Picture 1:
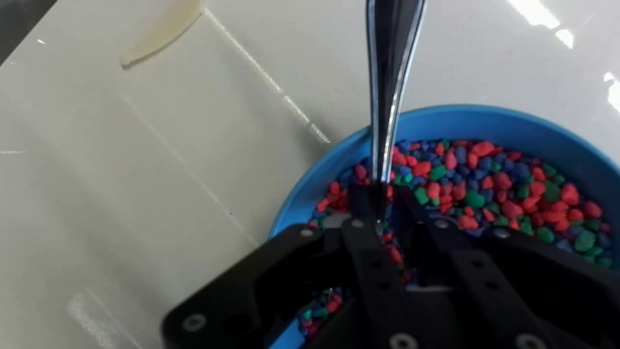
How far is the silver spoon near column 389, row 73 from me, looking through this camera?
Around 13.0 cm
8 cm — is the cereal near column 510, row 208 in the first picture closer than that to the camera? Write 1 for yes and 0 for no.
0
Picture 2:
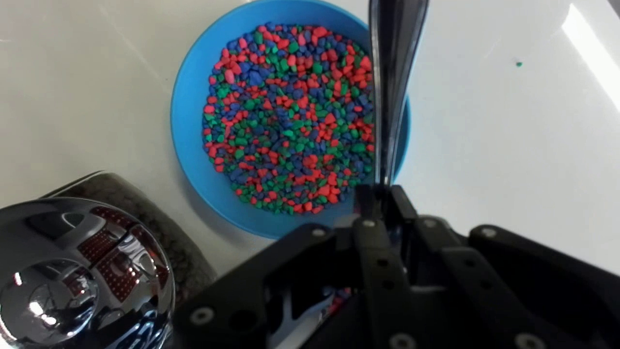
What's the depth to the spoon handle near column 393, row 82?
Around 13.2 cm
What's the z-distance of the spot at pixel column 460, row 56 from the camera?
Around 29.8 cm
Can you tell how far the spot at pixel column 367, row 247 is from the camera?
Around 10.7 cm
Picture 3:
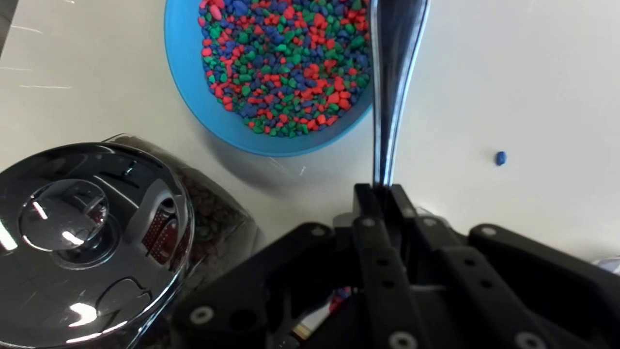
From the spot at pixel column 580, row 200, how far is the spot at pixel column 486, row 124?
Around 9.2 cm
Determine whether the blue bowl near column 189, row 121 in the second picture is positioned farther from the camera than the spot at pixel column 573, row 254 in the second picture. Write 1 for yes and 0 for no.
0
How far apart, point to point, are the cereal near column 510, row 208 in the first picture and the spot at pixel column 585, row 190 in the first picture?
Around 3.1 cm
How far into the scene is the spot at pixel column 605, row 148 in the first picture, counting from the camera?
Around 20.4 cm
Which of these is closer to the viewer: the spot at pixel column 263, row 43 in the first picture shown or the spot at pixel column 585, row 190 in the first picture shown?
The spot at pixel column 585, row 190 in the first picture shown
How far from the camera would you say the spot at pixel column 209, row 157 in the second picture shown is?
Around 29.2 cm
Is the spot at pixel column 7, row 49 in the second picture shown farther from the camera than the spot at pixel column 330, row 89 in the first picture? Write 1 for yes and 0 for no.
1
